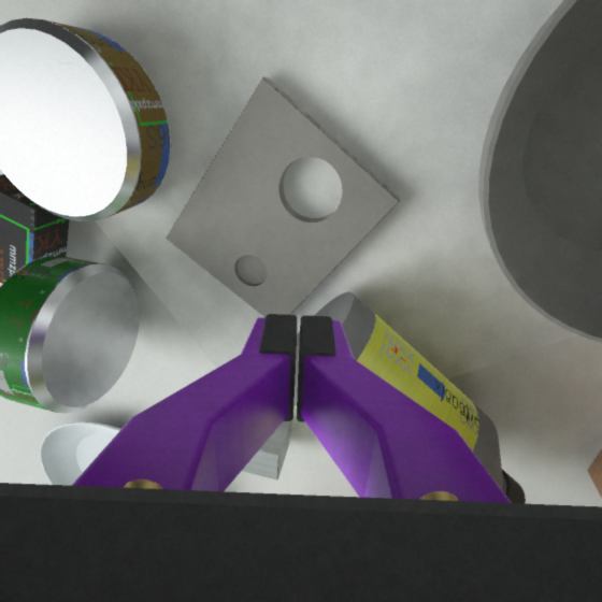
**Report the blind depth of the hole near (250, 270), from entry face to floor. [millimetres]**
3 mm

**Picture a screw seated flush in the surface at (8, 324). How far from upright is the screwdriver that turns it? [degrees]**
37 degrees

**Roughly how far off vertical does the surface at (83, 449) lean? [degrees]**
90 degrees

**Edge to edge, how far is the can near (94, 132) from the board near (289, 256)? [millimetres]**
18 mm

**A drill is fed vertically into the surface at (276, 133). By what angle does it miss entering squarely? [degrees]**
0 degrees

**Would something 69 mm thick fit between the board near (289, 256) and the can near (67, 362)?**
nope

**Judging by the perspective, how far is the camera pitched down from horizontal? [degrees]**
59 degrees

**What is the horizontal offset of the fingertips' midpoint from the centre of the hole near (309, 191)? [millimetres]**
28 mm

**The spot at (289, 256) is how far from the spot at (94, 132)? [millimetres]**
105 mm

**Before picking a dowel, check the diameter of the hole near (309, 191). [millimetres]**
32 mm

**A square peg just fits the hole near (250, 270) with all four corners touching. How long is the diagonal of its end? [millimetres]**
19 mm

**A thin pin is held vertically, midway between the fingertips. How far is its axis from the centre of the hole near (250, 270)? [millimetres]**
56 mm

